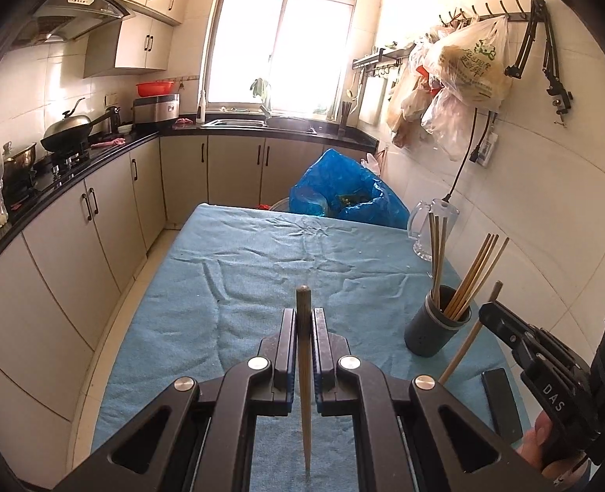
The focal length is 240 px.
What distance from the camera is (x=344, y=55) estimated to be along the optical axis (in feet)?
4.90

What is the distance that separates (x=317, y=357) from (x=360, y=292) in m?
0.38

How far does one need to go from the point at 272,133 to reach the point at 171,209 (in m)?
0.93

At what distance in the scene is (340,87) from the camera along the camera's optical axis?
1655 mm

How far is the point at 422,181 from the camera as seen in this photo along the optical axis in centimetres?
92.5

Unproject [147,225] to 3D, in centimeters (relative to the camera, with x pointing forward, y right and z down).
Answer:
(134.1, -101.8, -14.2)

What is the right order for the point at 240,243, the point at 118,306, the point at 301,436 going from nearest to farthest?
the point at 301,436
the point at 240,243
the point at 118,306

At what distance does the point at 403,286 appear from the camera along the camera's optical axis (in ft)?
1.57

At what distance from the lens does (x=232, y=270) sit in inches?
17.15

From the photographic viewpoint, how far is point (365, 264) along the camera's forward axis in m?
0.52

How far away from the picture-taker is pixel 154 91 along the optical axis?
4.202 feet

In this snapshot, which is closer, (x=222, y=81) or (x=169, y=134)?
(x=169, y=134)

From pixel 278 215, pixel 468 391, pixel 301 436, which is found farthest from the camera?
pixel 278 215

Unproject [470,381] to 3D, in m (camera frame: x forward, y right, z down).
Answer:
(0.293, 0.295, 0.234)

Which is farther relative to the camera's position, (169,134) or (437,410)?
(169,134)

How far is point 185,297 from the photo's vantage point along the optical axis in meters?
0.36

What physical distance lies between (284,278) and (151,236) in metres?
1.41

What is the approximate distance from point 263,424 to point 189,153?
1.57 meters

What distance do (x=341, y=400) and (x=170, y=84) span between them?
210.7cm

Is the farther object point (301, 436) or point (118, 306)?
point (118, 306)

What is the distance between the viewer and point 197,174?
1467mm

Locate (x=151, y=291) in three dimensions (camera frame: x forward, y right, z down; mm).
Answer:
(352, -262, 76)

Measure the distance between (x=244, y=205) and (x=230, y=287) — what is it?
131.0 cm
